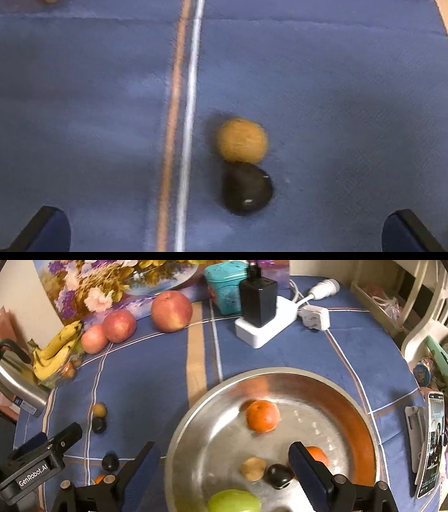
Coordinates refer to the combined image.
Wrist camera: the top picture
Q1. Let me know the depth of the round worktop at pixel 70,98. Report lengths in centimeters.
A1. 22.5

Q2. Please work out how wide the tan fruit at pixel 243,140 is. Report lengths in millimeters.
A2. 28

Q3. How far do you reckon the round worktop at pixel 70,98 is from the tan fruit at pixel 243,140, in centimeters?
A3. 11.4

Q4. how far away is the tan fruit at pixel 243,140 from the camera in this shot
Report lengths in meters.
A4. 0.193

